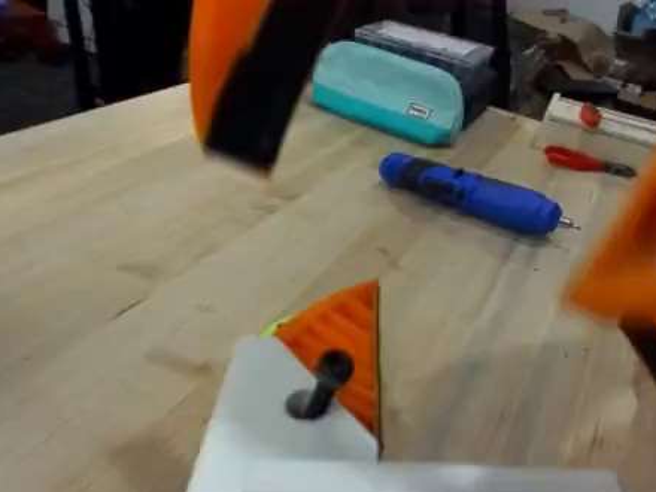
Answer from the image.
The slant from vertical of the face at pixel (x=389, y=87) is 34 deg.
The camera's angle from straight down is 57 deg.
